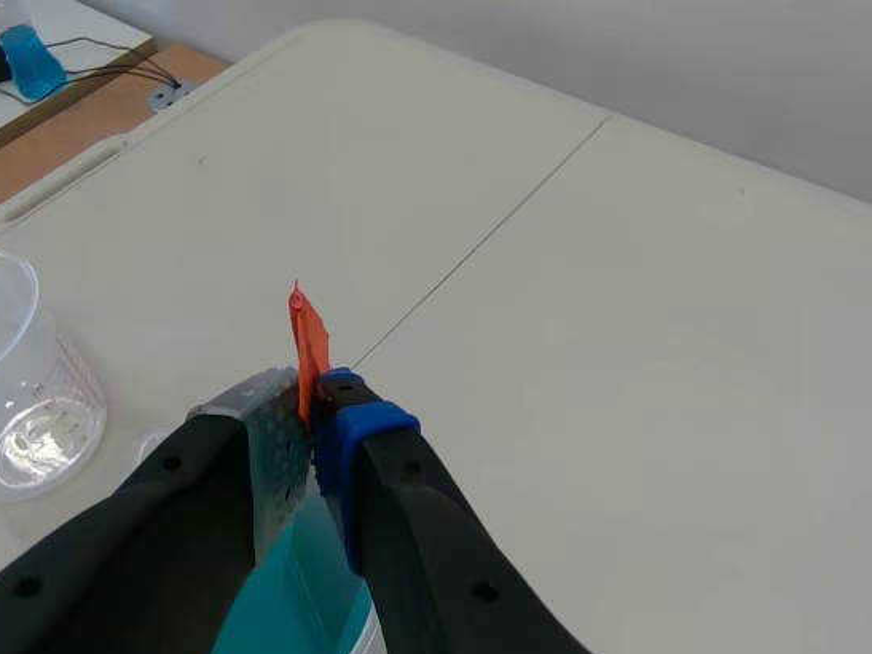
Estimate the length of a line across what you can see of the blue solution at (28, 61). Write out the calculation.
True size ≈ 5.3 cm
Edge pixels: (14, 71), (45, 50)
Size in pixels = √((45 − 14)² + (71 − 50)²) = 37 px
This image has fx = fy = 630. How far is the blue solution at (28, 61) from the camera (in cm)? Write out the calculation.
Distance = focal length × true size / size in pixels = 630 × 5.3 / 37 = 90.2 cm
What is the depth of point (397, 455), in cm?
9.6
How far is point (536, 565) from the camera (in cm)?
26.6
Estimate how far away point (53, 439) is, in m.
0.278
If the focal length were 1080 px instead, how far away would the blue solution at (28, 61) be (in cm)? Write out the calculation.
Distance = focal length × true size / size in pixels = 1080 × 5.3 / 37 = 154.7 cm
